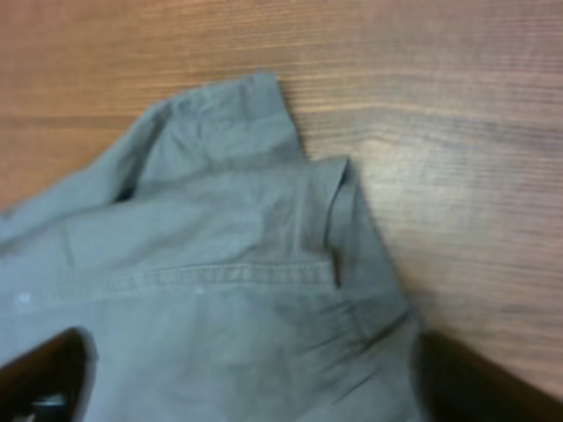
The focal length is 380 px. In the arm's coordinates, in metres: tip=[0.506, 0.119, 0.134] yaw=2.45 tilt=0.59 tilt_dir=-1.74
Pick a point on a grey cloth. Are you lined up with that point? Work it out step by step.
Grey cloth: at (197, 250)
Spot straight below the gripper: (323, 286)
Gap right in the image ~ -0.078 m
Gap up in the image ~ 0.019 m
Image right, in the arm's axes = (cos(yaw), sin(yaw)) = (cos(2.45), sin(2.45)) = (-0.770, 0.638)
Image up, in the arm's axes = (-sin(yaw), cos(yaw)) = (-0.638, -0.770)
Move = gap right * image right + gap up * image up = -0.078 * (-0.770, 0.638) + 0.019 * (-0.638, -0.770) = (0.048, -0.064) m
Goal = tip + move = (0.506, 0.119) + (0.048, -0.064) = (0.554, 0.055) m
Distance to move = sqrt(0.048**2 + (-0.064)**2) = 0.080 m
Lined up (within 0.02 m)? 0.080 >= 0.02, so no
